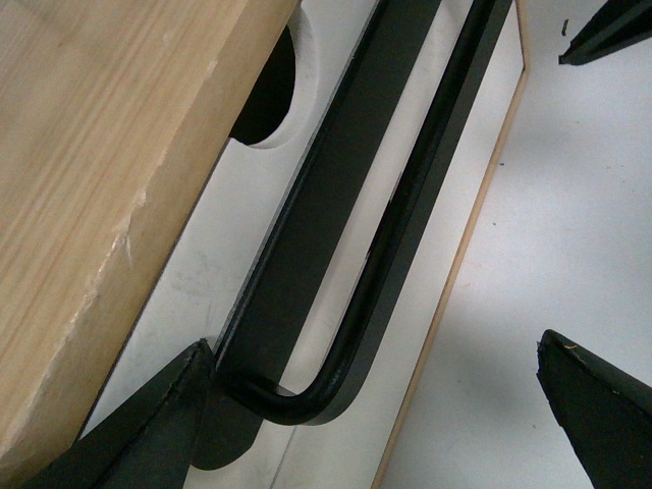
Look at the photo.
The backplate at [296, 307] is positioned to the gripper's left.
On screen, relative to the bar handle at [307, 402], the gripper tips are higher.
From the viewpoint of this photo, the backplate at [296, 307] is 12 cm away.
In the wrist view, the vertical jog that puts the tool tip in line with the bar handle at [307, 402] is 1 cm down.
